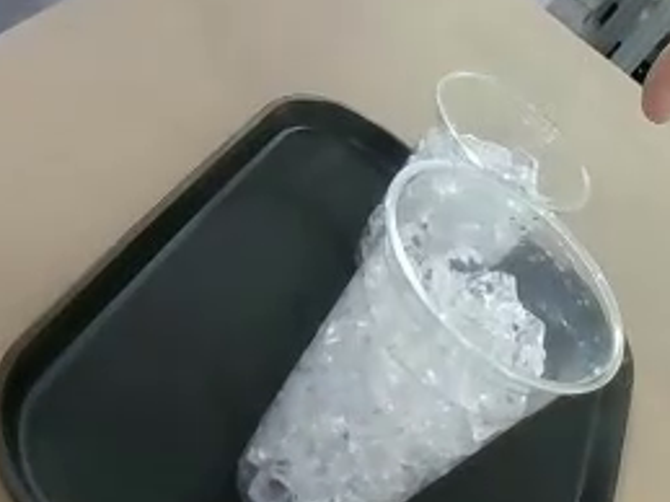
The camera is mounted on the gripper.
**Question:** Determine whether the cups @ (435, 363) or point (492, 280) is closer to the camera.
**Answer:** the cups @ (435, 363)

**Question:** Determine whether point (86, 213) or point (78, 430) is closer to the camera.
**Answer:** point (78, 430)

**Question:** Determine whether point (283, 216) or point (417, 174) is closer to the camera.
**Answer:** point (417, 174)

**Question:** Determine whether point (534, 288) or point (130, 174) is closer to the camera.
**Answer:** point (534, 288)

